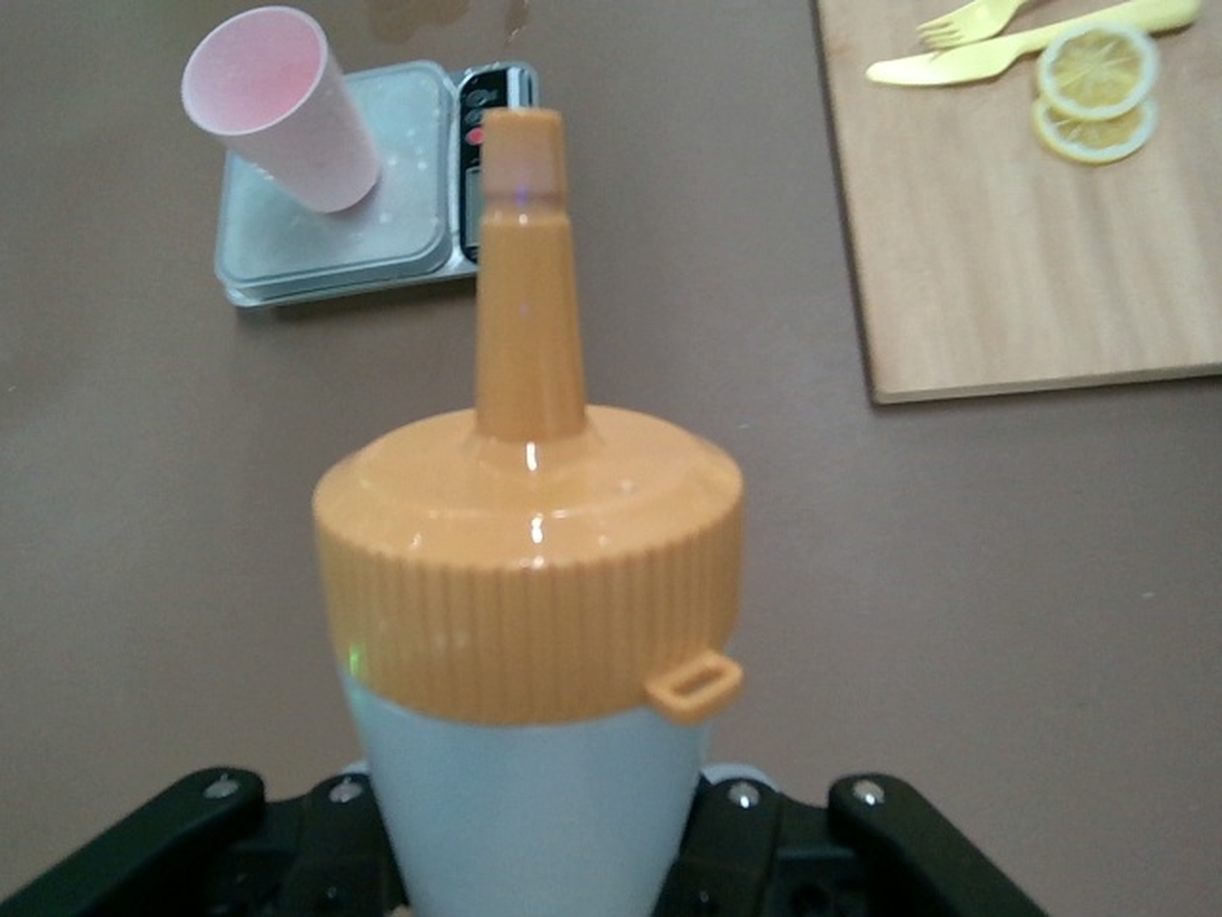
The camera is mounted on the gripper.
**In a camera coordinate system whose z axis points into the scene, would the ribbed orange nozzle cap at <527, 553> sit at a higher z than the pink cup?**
no

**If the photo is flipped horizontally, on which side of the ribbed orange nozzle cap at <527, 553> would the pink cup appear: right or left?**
right

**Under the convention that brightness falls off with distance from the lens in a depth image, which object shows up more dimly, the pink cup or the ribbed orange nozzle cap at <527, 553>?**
the pink cup

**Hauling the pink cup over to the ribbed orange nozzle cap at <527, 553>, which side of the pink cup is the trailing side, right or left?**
left

